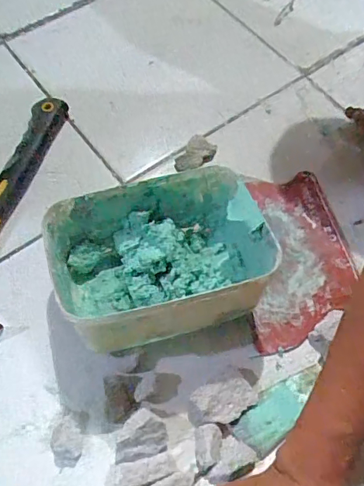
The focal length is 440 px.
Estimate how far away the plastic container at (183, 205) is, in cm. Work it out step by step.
Edge pixels: (53, 290), (274, 234)
Actual size: about 22.6 cm
Size in pixels = sqrt((274 - 53)^2 + (290 - 234)^2) = 228 px
Distance = focal length * actual size / size in pixels = 440 * 22.6 / 228 = 43.6 cm
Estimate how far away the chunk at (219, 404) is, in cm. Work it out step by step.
Edge pixels: (188, 411), (258, 394)
Actual size: about 6.6 cm
Size in pixels = sqrt((258 - 188)^2 + (411 - 394)^2) = 72 px
Distance = focal length * actual size / size in pixels = 440 * 6.6 / 72 = 40.3 cm
